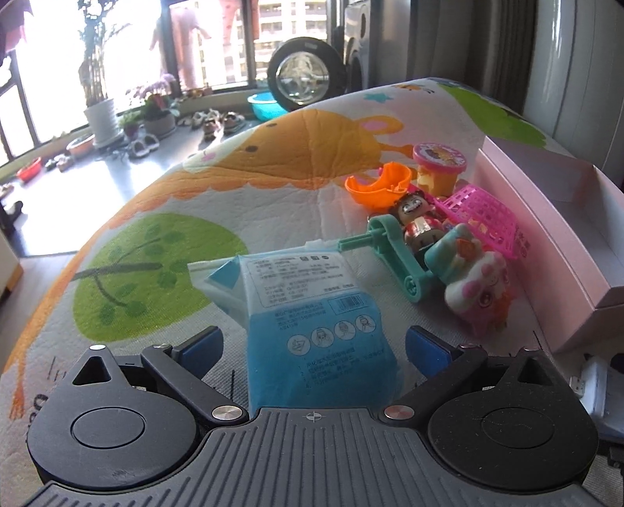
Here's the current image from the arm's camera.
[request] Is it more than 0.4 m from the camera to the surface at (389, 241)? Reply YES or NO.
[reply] NO.
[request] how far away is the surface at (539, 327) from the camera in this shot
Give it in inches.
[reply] 6.1 in.
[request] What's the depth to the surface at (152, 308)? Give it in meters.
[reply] 0.176 m.
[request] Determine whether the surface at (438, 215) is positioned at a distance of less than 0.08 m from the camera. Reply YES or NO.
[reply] NO.
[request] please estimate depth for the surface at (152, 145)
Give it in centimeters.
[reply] 174.0 cm.
